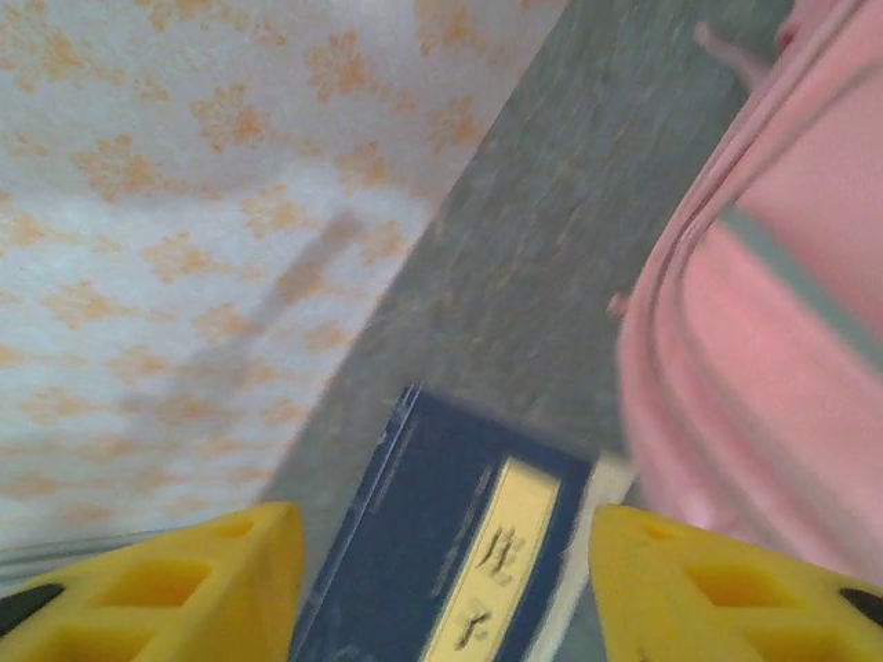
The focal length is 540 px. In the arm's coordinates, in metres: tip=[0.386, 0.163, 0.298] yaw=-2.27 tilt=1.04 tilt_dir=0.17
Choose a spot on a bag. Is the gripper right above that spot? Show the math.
Bag: at (773, 344)
Going straight down, the gripper lands at: (818, 460)
Gap right in the image ~ -0.013 m
Gap up in the image ~ 0.044 m
Image right, in the arm's axes = (cos(yaw), sin(yaw)) = (cos(-2.27), sin(-2.27)) = (-0.644, -0.765)
Image up, in the arm's axes = (-sin(yaw), cos(yaw)) = (0.765, -0.644)
Move = gap right * image right + gap up * image up = -0.013 * (-0.644, -0.765) + 0.044 * (0.765, -0.644) = (0.042, -0.018) m
Target = tip + move = (0.386, 0.163) + (0.042, -0.018) = (0.428, 0.145) m
Distance to move = sqrt(0.042**2 + (-0.018)**2) = 0.046 m
Lined up (within 0.02 m)? 0.046 >= 0.02, so no
